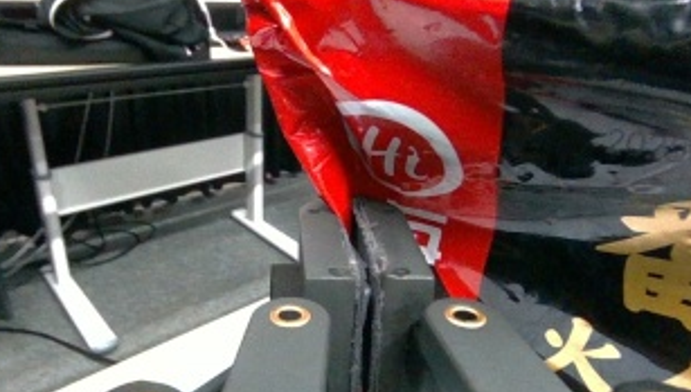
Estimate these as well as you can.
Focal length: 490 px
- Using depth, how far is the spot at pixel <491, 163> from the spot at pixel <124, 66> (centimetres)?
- Around 98.4 centimetres.
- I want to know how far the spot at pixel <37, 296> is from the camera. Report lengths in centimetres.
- It's roughly 144.2 centimetres from the lens.
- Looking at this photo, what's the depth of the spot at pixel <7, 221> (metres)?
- Approximately 1.530 metres.
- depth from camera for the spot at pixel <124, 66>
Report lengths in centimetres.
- It's roughly 92.6 centimetres from the lens.
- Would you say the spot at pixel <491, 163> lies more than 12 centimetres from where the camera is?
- no
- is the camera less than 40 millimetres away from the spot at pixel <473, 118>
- no
